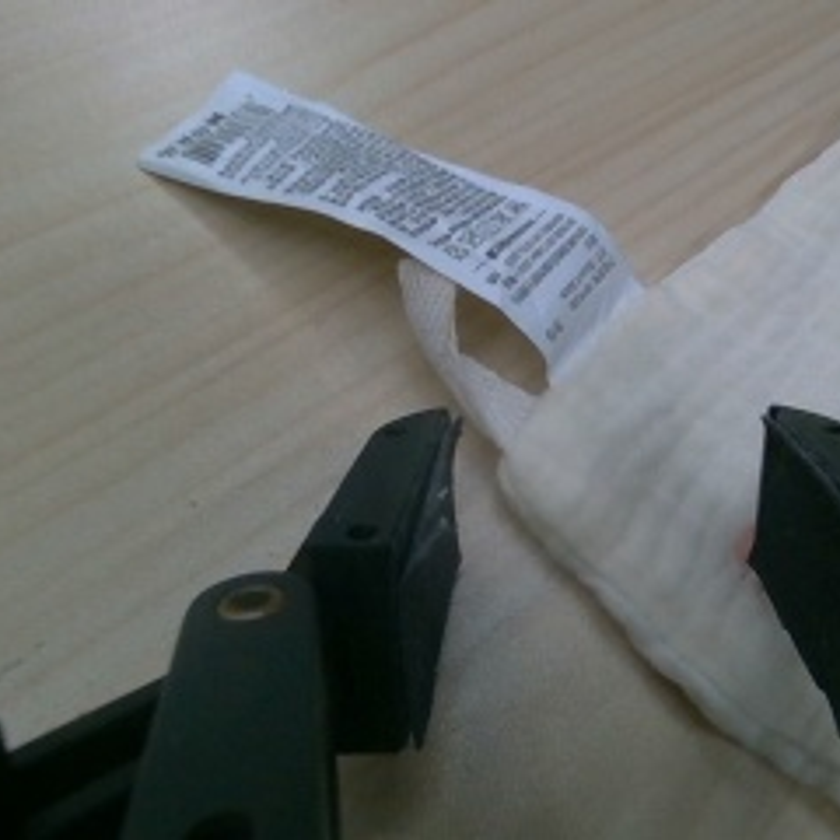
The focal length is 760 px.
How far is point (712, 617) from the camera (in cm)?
10.3
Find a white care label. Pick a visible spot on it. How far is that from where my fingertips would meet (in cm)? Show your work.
Where the fingertips would meet: at (600, 470), depth ≈ 11.4 cm
White care label: at (271, 148), depth ≈ 14.2 cm
Forward = object depth - fingertip depth = 14.2 - 11.4 = 2.8 cm
Right of the fingertips ≈ -5.9 cm
Down from the fingertips ≈ -5.9 cm
Straight-line distance = √(forward² + right² + down²) = √(2.8² + (-5.9)² + (-5.9)²) = 8.8 cm
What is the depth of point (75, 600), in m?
0.10
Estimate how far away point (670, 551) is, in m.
0.11
